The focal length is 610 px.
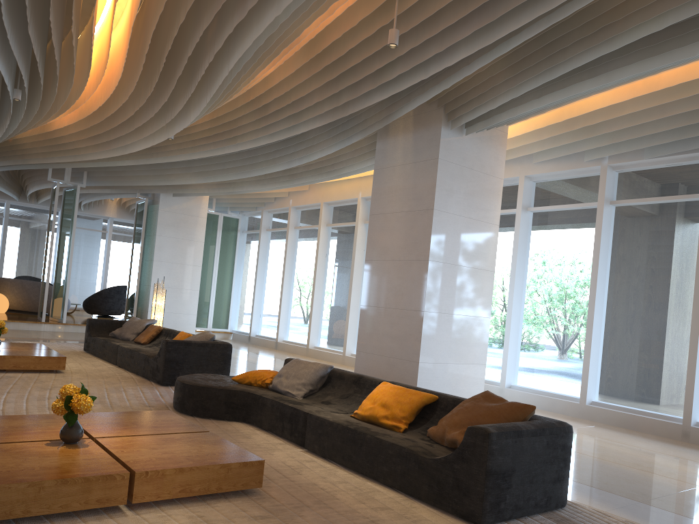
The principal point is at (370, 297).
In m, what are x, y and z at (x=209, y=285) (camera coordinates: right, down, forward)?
(-4.31, -0.31, 16.26)

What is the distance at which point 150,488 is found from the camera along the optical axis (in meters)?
3.30

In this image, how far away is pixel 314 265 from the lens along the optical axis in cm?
1411

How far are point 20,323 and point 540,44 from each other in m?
12.5

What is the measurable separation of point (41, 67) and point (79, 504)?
6.34 m

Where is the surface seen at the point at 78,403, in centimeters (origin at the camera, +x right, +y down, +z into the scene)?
(-173, 63, 360)

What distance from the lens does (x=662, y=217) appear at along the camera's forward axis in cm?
788

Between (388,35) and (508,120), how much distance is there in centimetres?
239

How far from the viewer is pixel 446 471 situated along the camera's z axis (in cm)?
372

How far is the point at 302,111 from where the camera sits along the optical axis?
315 inches

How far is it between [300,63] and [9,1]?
115 inches

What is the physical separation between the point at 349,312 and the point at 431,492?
8828mm

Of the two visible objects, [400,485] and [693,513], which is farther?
[693,513]

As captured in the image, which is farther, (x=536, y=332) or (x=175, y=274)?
(x=175, y=274)

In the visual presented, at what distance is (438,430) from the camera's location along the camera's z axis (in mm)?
4348

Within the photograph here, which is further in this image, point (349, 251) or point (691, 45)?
point (349, 251)

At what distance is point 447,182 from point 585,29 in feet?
8.81

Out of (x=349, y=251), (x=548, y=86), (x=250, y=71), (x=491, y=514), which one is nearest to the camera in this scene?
(x=491, y=514)

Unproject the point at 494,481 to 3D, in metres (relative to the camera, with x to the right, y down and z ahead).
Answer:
(0.72, 1.08, 3.53)

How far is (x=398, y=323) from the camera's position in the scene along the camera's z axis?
768 cm

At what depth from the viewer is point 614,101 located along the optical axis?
7.18m

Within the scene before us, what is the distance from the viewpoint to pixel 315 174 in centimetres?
1115

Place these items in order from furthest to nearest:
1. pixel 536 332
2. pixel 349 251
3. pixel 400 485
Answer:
pixel 349 251 → pixel 536 332 → pixel 400 485
